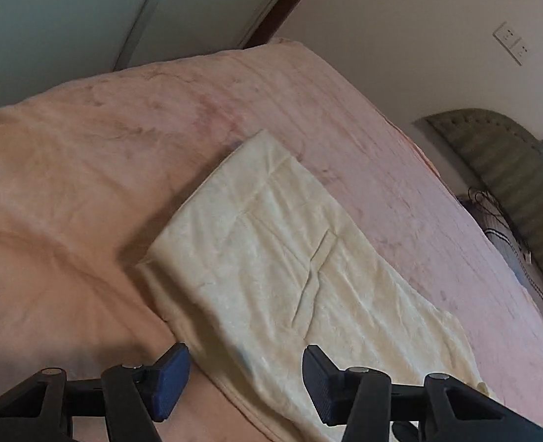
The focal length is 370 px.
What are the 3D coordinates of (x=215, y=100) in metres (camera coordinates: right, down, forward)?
(-0.055, -0.123, 0.364)

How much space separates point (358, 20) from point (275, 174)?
1387mm

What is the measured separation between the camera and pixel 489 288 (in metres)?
0.618

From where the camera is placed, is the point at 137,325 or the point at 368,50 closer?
the point at 137,325

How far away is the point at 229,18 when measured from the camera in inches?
47.50

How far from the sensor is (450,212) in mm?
697

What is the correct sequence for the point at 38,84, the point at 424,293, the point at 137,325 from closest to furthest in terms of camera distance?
the point at 137,325
the point at 424,293
the point at 38,84

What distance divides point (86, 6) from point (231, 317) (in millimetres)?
705

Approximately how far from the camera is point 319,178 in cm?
41.4

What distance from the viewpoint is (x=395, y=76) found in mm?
1431

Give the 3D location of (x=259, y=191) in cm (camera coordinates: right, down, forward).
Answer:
(-0.9, -2.3, 29.3)

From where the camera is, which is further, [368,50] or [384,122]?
[368,50]

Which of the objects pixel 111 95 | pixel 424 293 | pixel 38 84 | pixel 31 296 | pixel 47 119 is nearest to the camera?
pixel 31 296

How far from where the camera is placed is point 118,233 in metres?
0.206

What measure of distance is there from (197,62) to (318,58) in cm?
40.5

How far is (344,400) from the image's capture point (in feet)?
0.344

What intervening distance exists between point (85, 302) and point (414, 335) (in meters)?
0.297

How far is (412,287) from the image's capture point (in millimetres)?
417

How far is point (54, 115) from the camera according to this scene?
8.81 inches

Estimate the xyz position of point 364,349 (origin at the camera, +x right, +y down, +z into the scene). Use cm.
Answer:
(7.3, 9.8, 27.1)

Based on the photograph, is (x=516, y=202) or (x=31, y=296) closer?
(x=31, y=296)

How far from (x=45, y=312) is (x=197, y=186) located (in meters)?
0.148

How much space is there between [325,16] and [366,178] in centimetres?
123.5
